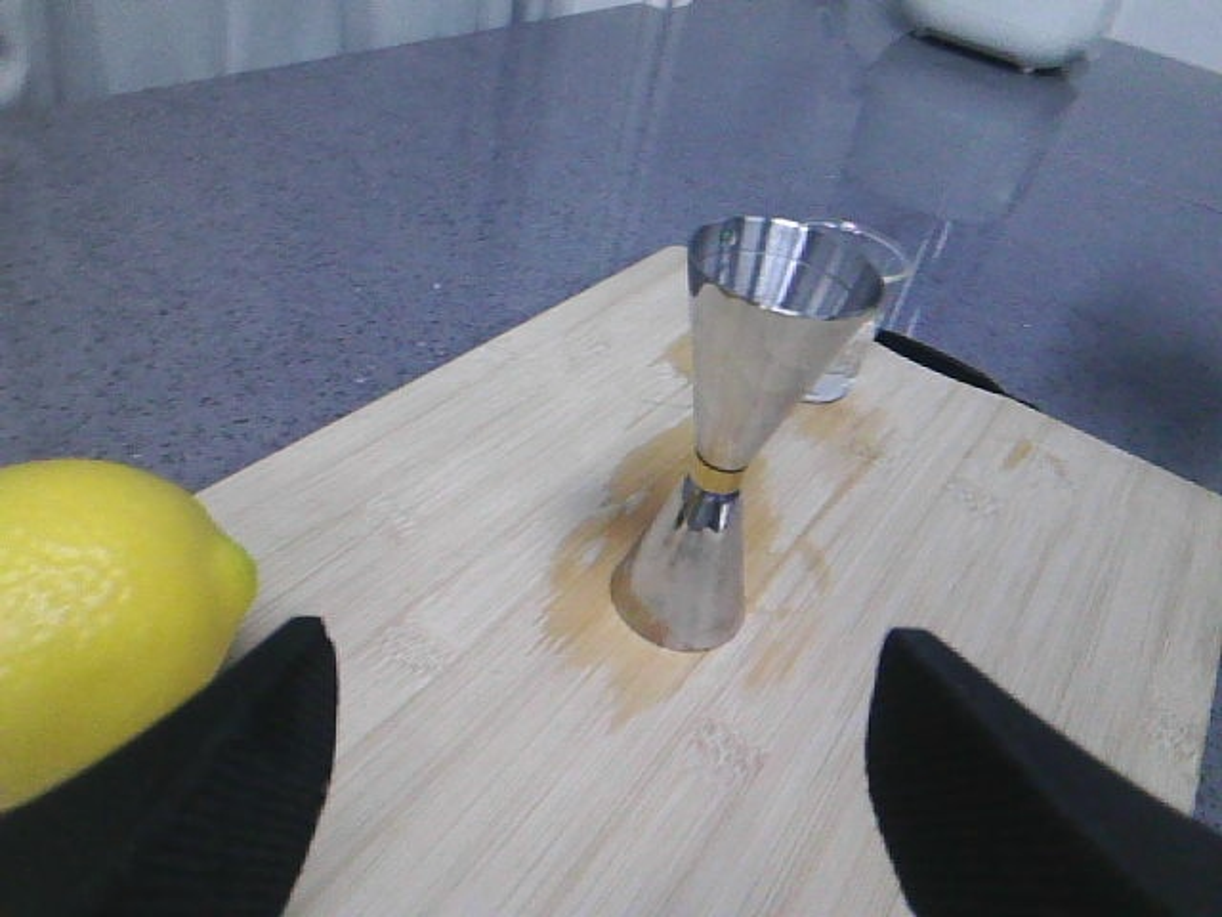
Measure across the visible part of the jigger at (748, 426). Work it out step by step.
Actual size ≈ 12.2 cm
Edge pixels: (697, 651), (796, 223)
Size in pixels = √((796 - 697)² + (651 - 223)²) = 439 px
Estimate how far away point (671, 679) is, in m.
0.260
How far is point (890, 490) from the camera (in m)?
0.346
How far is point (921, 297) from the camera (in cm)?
52.0
